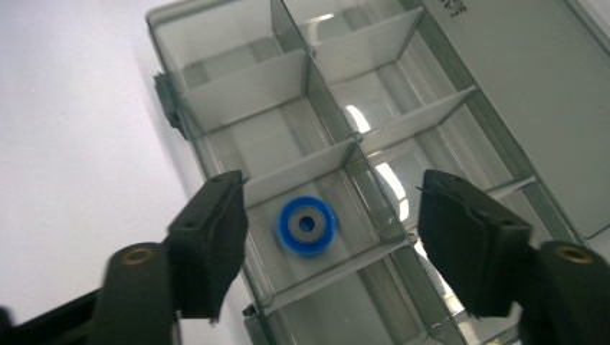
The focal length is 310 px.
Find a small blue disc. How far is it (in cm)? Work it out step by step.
Location: (305, 220)
Endpoints: (293, 251), (319, 199)
Apparent size = √((319 - 293)² + (251 - 199)²) = 58 px
True size ≈ 2.9 cm
Distance from the camera = focal length × true size / apparent size = 310 × 2.9 / 58 = 15.5 cm
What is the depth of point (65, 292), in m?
0.15
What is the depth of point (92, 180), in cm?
16.7
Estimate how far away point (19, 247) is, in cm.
15.6
